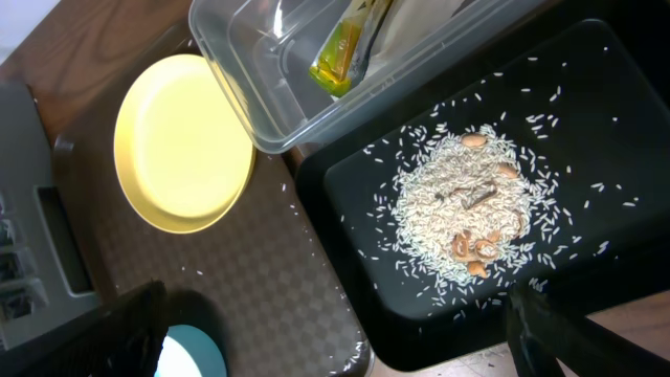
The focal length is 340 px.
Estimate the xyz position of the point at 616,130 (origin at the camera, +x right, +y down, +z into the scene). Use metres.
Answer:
(0.199, -0.040, 0.235)

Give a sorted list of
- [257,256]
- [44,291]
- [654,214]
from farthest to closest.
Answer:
1. [44,291]
2. [257,256]
3. [654,214]

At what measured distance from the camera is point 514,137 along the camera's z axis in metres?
0.26

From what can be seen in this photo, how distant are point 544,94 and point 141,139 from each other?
40.3 cm

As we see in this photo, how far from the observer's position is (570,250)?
24.7 centimetres

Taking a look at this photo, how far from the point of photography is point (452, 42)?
200mm

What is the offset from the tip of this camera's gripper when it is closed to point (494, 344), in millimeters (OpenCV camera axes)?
(113, 74, 139)

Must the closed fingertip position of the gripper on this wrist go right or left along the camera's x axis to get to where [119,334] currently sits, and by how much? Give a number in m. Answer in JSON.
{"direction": "left", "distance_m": 0.047}

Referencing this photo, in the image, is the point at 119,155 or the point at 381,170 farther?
the point at 119,155

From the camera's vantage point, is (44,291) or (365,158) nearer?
(365,158)

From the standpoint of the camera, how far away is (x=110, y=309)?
0.07 meters

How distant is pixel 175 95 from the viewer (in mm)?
373

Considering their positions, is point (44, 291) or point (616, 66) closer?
point (616, 66)

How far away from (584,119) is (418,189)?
12.8 centimetres

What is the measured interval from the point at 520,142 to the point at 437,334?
168mm

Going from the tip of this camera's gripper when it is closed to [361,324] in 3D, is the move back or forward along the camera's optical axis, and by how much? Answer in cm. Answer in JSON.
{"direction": "forward", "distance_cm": 18.6}

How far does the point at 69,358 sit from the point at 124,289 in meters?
0.42

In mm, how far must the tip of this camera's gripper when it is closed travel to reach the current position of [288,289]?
249

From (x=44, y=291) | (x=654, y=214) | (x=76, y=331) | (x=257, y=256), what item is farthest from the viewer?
(x=44, y=291)

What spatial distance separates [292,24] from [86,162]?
322 mm

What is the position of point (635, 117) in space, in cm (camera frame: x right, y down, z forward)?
(20.9, -4.8, 23.2)

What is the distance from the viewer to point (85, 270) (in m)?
0.42

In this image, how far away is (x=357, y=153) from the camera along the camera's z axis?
0.30m

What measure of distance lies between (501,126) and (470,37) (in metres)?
0.08

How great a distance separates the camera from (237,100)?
237 mm

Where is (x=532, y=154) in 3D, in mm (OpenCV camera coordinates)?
(151, -25, 254)

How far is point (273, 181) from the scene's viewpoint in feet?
1.10
